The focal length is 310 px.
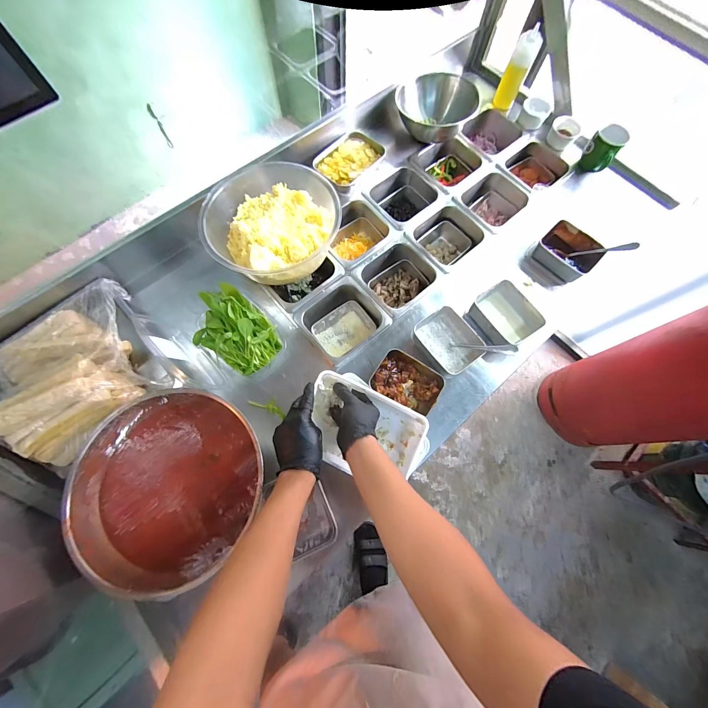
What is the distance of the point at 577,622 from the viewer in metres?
1.24

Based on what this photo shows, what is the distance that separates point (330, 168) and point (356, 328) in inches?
16.37

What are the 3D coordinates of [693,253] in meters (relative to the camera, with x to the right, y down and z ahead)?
(1.145, -0.340, 1.059)

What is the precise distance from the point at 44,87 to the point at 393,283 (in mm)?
664

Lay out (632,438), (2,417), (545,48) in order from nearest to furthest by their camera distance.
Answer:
(2,417), (545,48), (632,438)

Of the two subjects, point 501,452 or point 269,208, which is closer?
point 269,208

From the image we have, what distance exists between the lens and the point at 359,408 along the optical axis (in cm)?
56.8

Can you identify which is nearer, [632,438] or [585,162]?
[585,162]

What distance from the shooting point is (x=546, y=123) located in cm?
89.2

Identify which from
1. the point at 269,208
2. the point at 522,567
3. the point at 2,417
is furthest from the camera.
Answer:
the point at 522,567

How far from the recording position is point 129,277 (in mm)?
725

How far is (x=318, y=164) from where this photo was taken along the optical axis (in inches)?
31.64

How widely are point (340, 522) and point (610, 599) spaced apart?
4.868 feet

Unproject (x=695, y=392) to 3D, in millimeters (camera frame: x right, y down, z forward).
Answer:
(926, 103, 849)

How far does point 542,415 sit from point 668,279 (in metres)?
0.70

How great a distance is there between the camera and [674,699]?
116.7 centimetres

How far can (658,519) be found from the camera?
1.31m

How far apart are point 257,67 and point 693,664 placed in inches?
131.15

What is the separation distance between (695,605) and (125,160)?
3.20 m

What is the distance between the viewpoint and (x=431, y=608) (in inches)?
14.16

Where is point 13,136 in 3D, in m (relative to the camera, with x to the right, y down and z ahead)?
(-1.281, -0.818, 1.180)

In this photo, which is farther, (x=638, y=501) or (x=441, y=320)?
(x=638, y=501)

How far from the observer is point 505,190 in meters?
0.84
